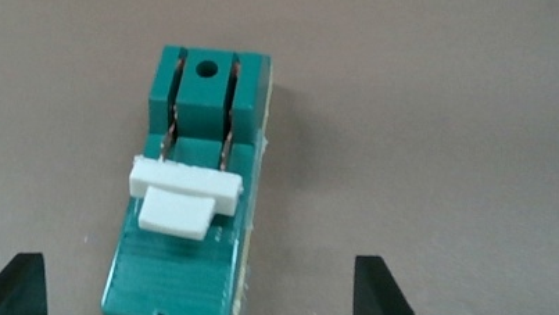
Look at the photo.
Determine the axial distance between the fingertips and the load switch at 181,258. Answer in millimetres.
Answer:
About 19 millimetres
